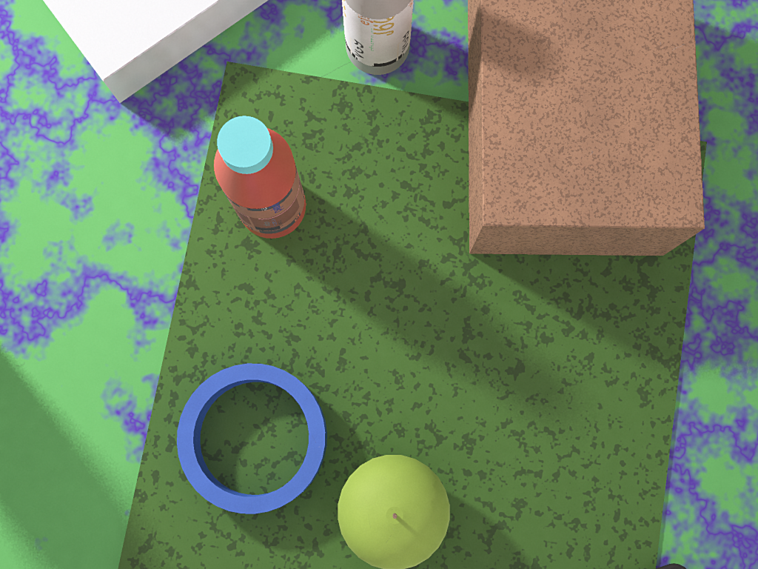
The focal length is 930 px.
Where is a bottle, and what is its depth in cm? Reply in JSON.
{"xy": [259, 177], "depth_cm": 53.9}
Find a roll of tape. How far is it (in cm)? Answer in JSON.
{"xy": [194, 426], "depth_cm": 60.8}
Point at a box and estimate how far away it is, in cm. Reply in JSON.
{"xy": [582, 127], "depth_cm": 57.9}
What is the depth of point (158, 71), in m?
0.670
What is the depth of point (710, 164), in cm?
66.6
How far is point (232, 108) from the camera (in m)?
0.671
